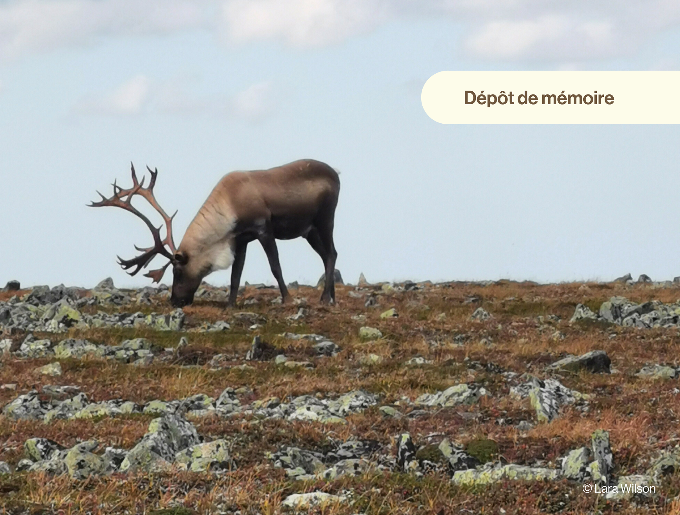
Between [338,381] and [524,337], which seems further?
[524,337]

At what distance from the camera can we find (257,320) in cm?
2270

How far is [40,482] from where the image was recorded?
353 inches

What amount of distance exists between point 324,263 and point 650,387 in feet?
44.8

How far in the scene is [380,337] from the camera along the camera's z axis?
20.3 meters

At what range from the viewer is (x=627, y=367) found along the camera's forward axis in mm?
17109

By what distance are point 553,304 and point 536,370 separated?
9897 millimetres

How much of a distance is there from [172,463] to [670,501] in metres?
4.18

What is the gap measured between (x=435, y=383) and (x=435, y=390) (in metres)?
0.38

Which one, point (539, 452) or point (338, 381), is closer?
point (539, 452)

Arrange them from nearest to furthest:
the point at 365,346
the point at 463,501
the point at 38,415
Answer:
the point at 463,501
the point at 38,415
the point at 365,346

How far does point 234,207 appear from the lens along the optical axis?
84.3ft

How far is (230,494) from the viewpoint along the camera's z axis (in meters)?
8.59

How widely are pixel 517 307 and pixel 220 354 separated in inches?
380

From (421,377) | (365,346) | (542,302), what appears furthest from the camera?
(542,302)

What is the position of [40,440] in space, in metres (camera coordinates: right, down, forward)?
(-2.84, 1.73, 10.64)

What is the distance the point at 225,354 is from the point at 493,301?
35.6ft

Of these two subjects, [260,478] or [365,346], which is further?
[365,346]

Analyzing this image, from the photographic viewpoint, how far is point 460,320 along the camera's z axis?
76.7ft

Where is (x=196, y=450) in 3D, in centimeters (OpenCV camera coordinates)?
(-129, 175, 1016)

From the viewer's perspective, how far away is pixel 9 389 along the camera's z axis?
15.4 metres

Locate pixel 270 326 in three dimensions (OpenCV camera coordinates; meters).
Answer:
(-1.35, 1.35, 21.94)

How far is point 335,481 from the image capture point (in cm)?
905
